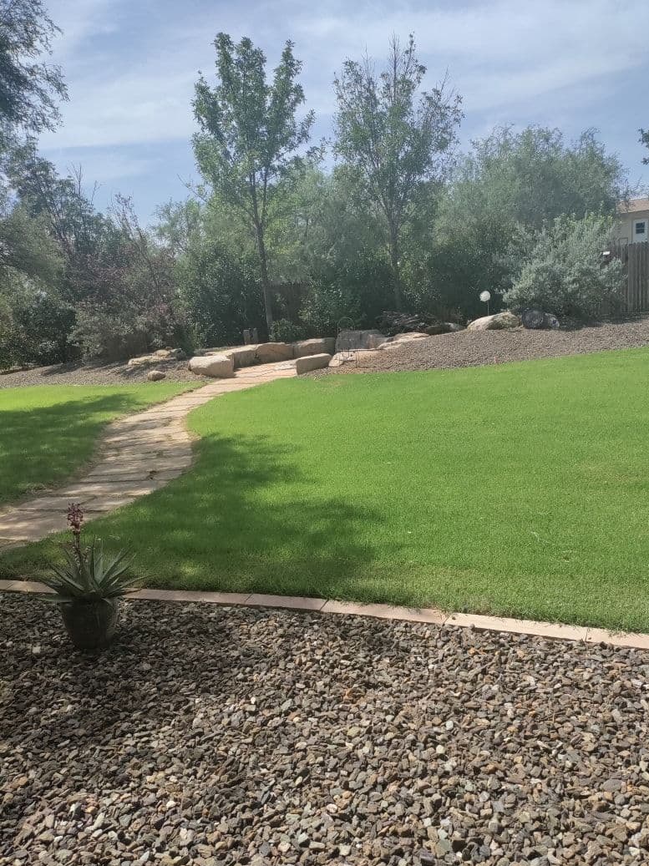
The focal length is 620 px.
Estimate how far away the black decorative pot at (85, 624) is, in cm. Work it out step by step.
Opposite edges: (60, 614), (119, 614)
Real span ≈ 27.9 cm
Apparent span = 119 - 60 = 59 px
Distance = focal length · real span / apparent span = 620 · 27.9 / 59 = 293.2 cm
